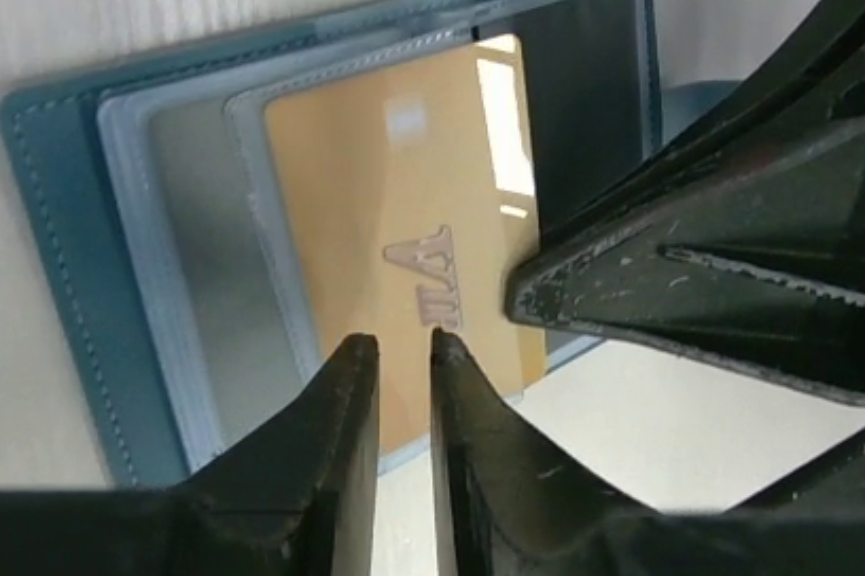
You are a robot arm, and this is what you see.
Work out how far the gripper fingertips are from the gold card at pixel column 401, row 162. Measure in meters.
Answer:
0.043
